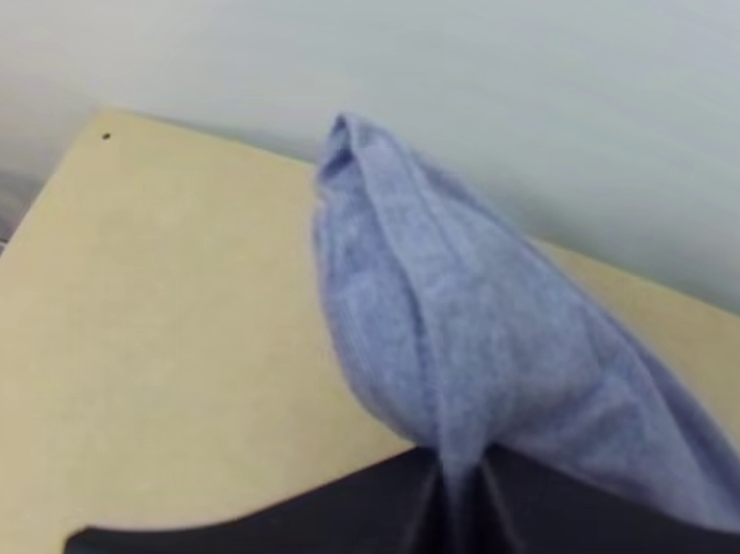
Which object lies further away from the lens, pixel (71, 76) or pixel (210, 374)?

pixel (71, 76)

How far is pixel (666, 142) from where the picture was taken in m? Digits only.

0.298

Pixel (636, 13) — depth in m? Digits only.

0.239

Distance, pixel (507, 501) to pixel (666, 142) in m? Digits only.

0.306

